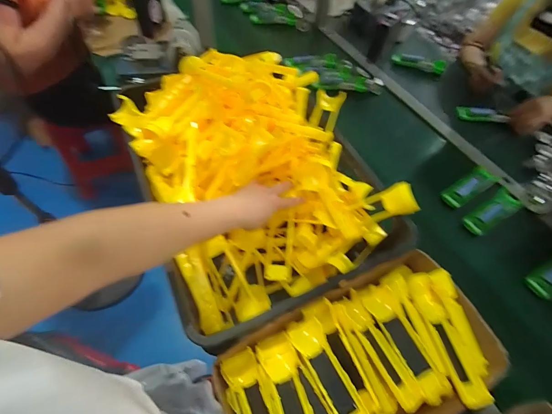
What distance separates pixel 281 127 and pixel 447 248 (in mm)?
497

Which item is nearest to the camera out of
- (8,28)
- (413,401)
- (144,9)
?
(413,401)

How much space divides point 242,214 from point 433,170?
0.589 metres

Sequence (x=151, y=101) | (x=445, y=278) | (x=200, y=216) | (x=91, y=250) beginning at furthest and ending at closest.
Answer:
1. (x=151, y=101)
2. (x=445, y=278)
3. (x=200, y=216)
4. (x=91, y=250)

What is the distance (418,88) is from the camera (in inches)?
42.03

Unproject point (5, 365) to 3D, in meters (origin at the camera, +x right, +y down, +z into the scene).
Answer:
(-0.168, 0.098, 0.187)

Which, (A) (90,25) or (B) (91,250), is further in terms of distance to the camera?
(A) (90,25)

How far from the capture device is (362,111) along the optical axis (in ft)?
3.155

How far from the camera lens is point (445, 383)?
45.1cm

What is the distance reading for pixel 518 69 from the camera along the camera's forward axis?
3.224 ft

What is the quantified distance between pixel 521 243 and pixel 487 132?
0.379m

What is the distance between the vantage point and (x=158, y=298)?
4.093 ft

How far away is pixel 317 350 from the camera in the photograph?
17.97 inches

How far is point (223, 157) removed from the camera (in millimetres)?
546

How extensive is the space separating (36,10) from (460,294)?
1344 mm

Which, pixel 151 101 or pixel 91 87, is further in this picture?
pixel 91 87

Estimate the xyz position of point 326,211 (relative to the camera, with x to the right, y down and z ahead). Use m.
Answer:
(0.094, 0.008, 0.564)

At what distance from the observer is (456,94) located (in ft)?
3.284

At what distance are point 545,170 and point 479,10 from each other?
3.199 ft

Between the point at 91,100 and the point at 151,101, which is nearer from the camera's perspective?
the point at 151,101

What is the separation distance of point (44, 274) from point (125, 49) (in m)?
0.924

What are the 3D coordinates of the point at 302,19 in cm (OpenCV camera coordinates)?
(10.2, -72.8, 117.1)

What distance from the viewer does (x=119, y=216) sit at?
1.066 ft
